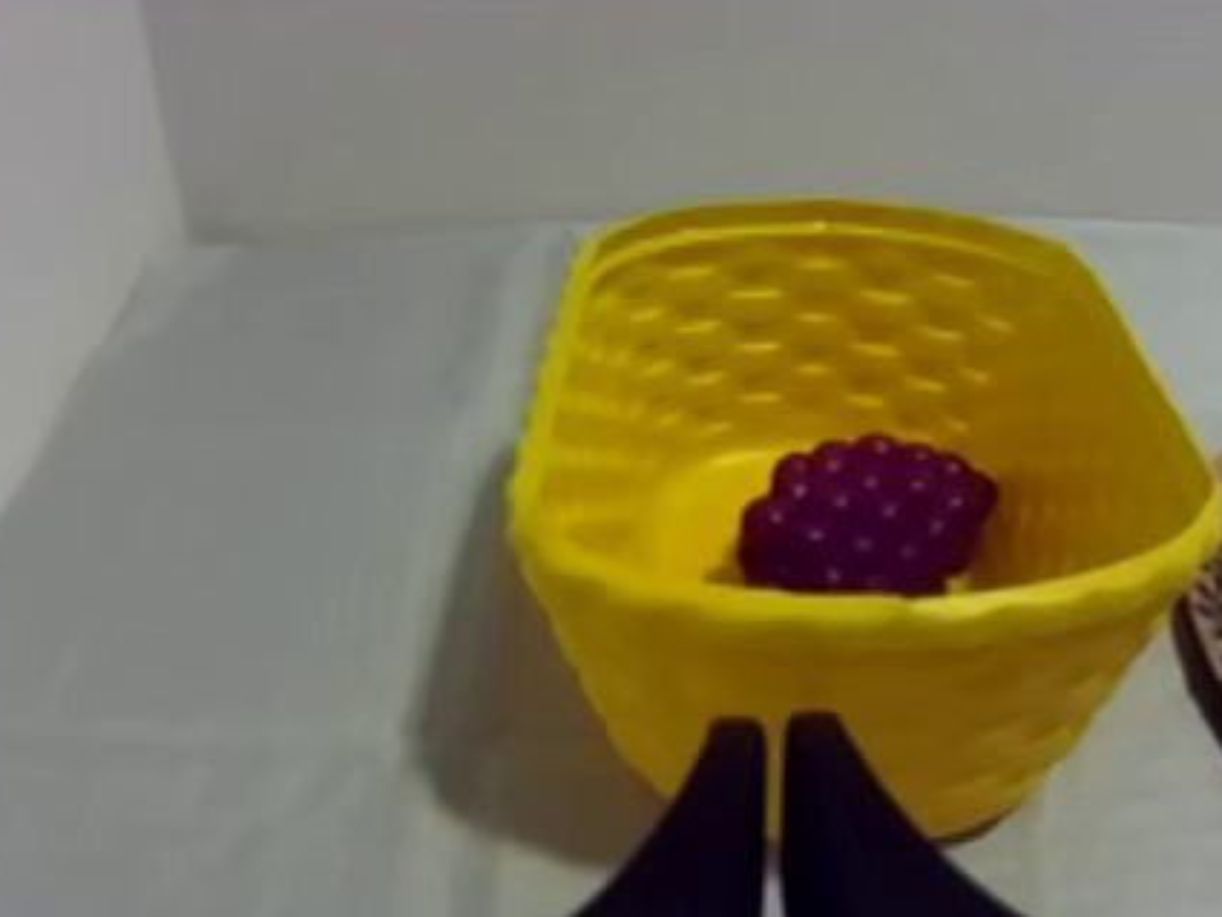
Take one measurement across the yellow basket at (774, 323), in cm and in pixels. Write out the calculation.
Physical span ~ 17.7 cm
Edge pixels: (522, 457), (1198, 566)
Span in pixels = sqrt((1198 - 522)**2 + (566 - 457)**2) = 685 px
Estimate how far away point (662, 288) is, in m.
0.43
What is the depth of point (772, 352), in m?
0.46
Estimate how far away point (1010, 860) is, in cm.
32.5
